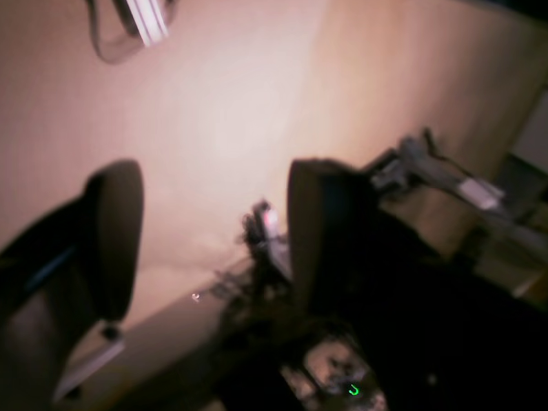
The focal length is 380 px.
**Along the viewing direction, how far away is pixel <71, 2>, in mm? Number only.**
178

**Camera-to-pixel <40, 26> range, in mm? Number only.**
176

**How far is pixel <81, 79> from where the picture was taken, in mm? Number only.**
201

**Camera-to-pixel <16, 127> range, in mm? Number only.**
194

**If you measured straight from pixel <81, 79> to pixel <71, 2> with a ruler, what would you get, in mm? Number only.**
39

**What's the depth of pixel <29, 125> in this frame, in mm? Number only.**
198

